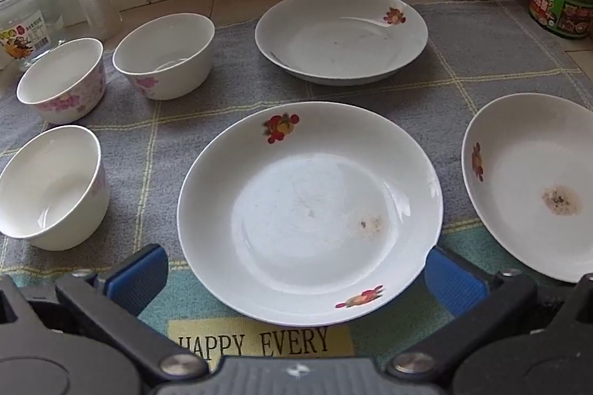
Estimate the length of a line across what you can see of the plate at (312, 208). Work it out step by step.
Real size: about 17.8 cm
Edge pixels: (177, 214), (442, 214)
Size in pixels = 442 - 177 = 265 px
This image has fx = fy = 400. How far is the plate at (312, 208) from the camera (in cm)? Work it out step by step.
Distance from the camera = focal length * real size / size in pixels = 400 * 17.8 / 265 = 26.9 cm
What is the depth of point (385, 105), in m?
0.359
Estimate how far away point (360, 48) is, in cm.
41.1
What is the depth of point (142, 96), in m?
0.400
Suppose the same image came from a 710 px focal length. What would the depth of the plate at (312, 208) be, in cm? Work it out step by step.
Distance from the camera = focal length * real size / size in pixels = 710 * 17.8 / 265 = 47.7 cm
